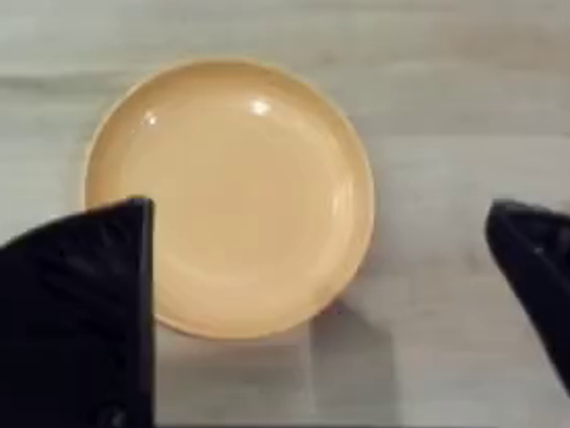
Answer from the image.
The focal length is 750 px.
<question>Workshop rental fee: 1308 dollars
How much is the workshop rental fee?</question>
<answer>1308 dollars</answer>
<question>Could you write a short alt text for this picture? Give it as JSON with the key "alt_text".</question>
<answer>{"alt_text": "A round yellow-orange dish seen from above, with the two dark fingers of a gripper at the edges"}</answer>
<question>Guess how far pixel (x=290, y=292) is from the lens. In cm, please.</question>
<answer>45.9</answer>
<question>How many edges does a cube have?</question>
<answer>12 edges</answer>
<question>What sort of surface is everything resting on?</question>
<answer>A pale, wood-look surface</answer>
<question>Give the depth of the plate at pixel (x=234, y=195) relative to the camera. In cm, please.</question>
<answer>47.4</answer>
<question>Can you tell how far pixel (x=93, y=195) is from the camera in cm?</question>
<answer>45.2</answer>
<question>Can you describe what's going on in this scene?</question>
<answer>A glossy, round yellow-orange dish sits on a pale surface with a wood-like grain, seen from above. Two dark gripper fingers reach in from the lower left and the right. The dish looks empty.</answer>
